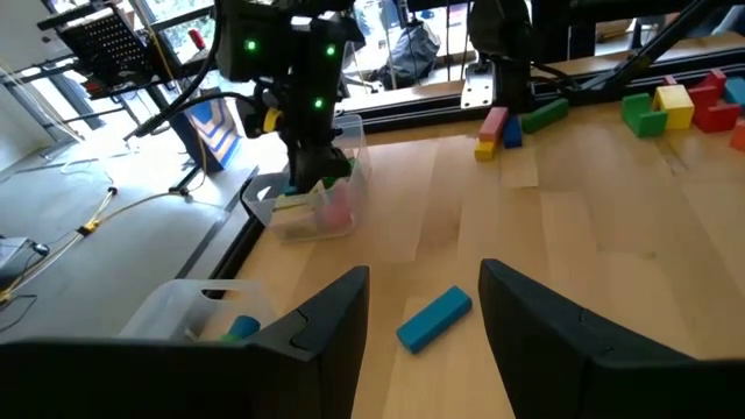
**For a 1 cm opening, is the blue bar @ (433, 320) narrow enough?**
Nope

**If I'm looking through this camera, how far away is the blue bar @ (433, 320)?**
Roughly 35.1 cm

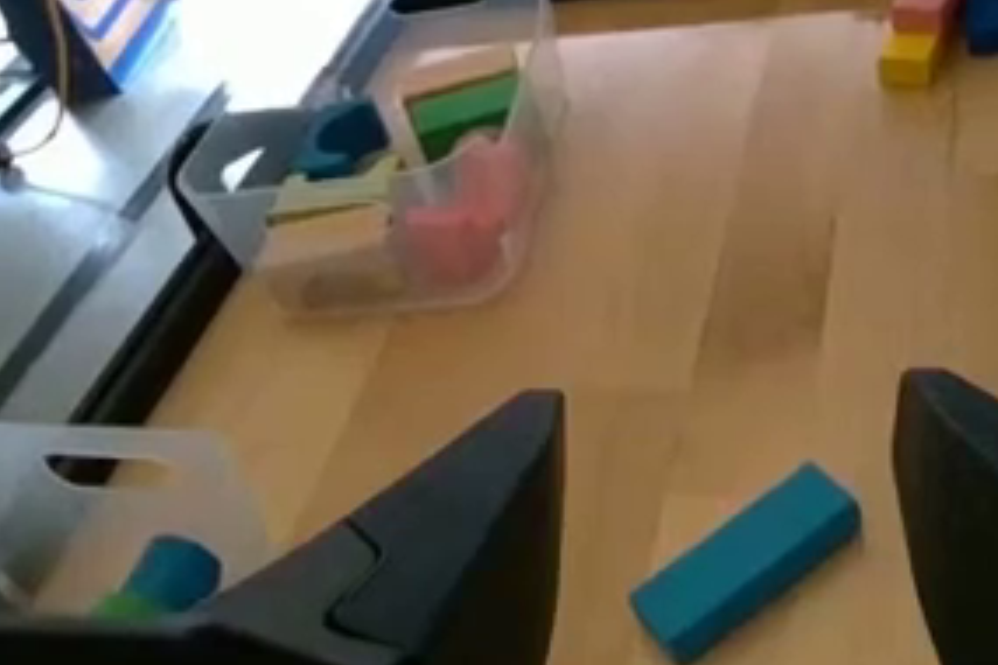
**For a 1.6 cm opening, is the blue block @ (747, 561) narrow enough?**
Nope

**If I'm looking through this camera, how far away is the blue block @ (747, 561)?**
Roughly 35.2 cm

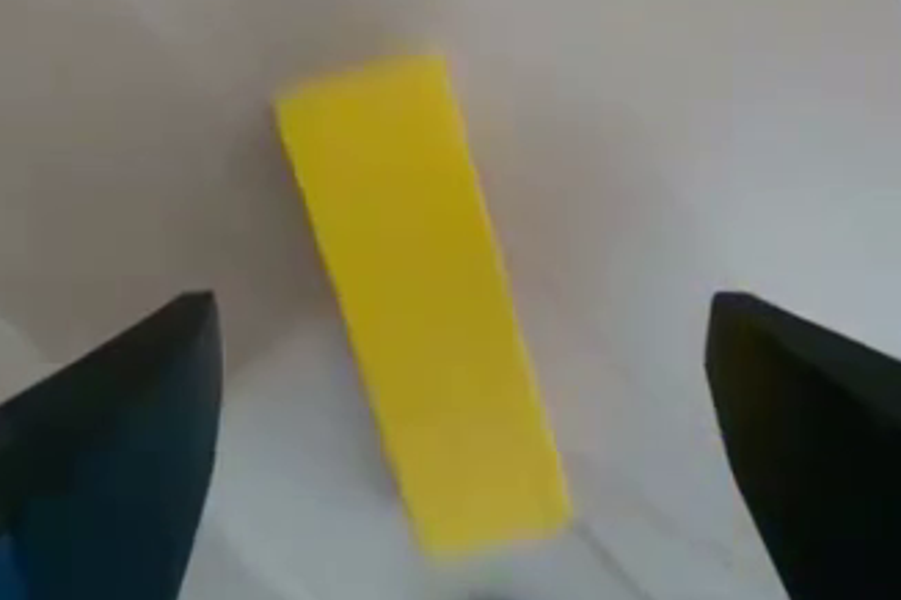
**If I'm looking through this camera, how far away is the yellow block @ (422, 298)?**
Roughly 12.3 cm

